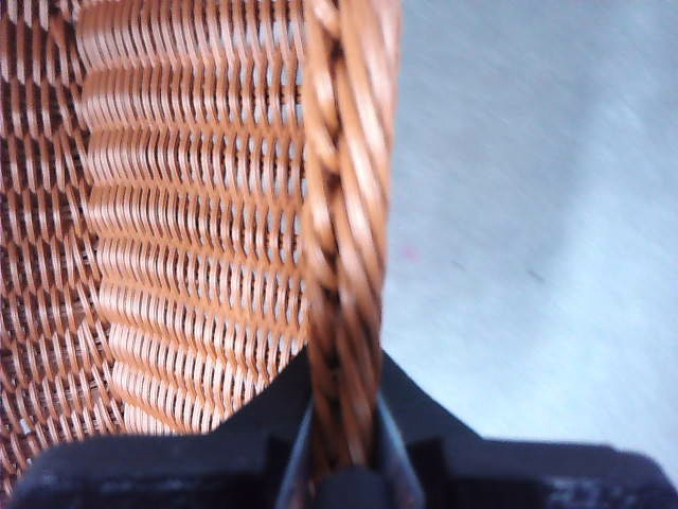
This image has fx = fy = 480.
Q: Looking at this photo, what's the depth of pixel (x=634, y=407) in m?
A: 0.334 metres
Q: Give me the depth of pixel (x=407, y=422). (Unit: m)
A: 0.084 metres
Q: Can you tell if pixel (x=334, y=297) is closer to the camera than pixel (x=38, y=215)? (Y/N)
A: Y
Q: closer one? pixel (x=391, y=309) / pixel (x=388, y=425)
A: pixel (x=388, y=425)
